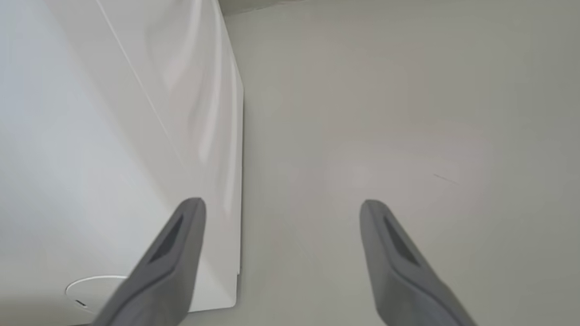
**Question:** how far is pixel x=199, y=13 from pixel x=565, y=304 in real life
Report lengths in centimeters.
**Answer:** 52.6

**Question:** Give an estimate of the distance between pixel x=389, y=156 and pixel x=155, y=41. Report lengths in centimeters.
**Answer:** 39.7

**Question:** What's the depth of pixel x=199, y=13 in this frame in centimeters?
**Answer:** 48.4

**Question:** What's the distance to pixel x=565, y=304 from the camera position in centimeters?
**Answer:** 41.3

